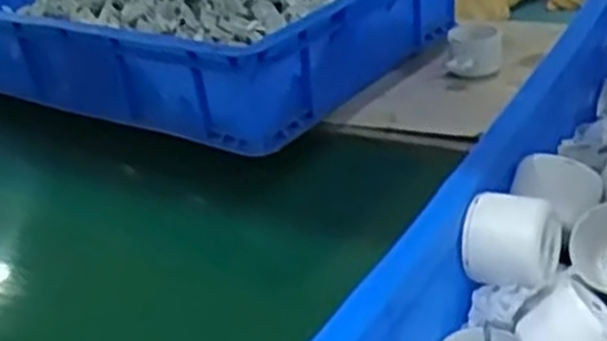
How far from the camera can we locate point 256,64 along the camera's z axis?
2.747ft

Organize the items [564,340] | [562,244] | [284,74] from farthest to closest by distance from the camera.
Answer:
[284,74], [562,244], [564,340]

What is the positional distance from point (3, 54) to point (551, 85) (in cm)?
67.3

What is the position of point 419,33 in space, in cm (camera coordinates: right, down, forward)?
(13.8, -16.3, 106.0)

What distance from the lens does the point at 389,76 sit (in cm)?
100.8

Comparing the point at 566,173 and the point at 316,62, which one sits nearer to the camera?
the point at 566,173

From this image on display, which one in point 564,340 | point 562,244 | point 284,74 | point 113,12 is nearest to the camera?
point 564,340

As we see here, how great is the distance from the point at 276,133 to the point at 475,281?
351 mm

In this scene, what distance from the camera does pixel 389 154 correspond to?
88.3 cm

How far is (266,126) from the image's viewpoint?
86.5 cm

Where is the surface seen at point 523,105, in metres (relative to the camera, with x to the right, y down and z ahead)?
(0.164, -0.048, 0.667)

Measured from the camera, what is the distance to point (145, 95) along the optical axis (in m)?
0.944

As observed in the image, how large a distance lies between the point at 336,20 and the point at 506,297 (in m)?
0.435

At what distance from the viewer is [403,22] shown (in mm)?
1027

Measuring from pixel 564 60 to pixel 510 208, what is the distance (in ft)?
0.737

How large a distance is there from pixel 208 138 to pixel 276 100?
0.087m

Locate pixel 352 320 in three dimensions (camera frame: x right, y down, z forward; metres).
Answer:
(0.026, 0.079, 0.472)

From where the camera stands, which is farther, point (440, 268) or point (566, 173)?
point (566, 173)

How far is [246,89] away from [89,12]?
25.0cm

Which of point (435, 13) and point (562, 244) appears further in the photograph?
point (435, 13)

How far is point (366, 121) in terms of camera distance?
93.1cm

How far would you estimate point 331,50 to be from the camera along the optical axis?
0.915m

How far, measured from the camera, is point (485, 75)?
3.246 ft
